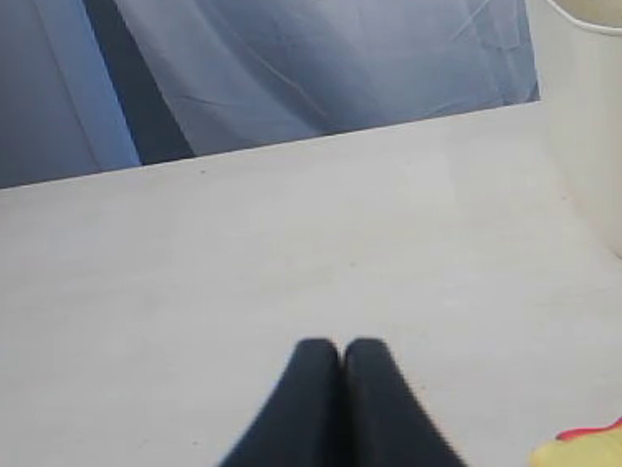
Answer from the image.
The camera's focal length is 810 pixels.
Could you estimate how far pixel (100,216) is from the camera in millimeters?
674

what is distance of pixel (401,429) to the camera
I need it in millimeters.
90

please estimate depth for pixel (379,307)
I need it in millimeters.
481

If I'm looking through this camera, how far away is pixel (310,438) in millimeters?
89

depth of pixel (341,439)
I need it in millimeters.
98

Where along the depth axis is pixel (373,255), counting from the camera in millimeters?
529

